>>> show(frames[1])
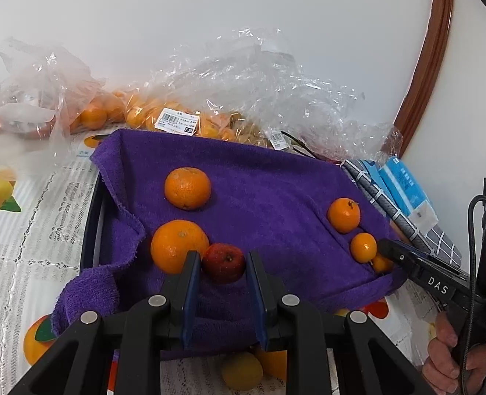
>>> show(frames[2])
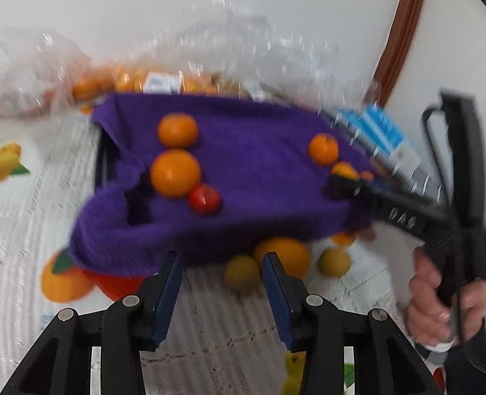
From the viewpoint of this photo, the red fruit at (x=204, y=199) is 16.3 centimeters away.
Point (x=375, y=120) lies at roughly 40.7 centimeters from the camera.
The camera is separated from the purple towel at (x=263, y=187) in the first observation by 27.6 centimeters.
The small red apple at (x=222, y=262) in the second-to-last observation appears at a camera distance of 11.5 centimeters.
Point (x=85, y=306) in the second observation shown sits 10.0 centimeters from the camera.
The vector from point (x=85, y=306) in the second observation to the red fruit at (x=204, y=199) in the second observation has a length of 11.1 centimeters.
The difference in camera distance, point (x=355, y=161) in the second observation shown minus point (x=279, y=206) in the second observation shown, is 8.3 centimeters.
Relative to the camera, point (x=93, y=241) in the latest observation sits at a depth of 10.1 centimeters.
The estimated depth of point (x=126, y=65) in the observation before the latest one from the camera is 29.9 centimeters.
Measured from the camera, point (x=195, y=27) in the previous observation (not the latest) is 29.8 centimeters away.
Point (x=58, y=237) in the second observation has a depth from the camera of 12.1 centimeters.
